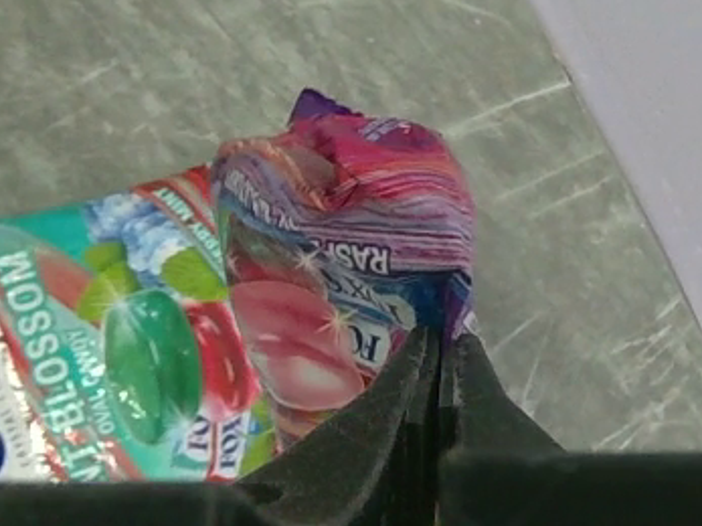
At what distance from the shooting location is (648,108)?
1.393ft

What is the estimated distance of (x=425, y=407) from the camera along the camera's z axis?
103mm

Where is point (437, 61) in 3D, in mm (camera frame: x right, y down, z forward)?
(43, -100, 393)

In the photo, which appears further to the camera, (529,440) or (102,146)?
(102,146)

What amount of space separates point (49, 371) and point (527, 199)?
0.830 feet

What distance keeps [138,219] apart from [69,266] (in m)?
0.029

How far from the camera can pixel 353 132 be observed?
0.474 feet

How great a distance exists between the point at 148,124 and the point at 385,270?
20.6 centimetres

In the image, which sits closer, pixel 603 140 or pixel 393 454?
pixel 393 454

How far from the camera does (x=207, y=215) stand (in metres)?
0.302

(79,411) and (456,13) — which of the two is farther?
(456,13)

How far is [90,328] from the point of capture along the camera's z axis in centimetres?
27.7

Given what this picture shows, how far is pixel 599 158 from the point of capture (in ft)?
1.483

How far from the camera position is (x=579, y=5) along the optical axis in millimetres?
412

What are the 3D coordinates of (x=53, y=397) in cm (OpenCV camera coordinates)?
(-9.4, 4.3, 27.1)

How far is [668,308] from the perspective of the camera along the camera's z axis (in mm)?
485

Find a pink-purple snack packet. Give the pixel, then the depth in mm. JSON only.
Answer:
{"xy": [348, 235], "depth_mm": 144}

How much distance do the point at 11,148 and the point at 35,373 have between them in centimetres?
8.3
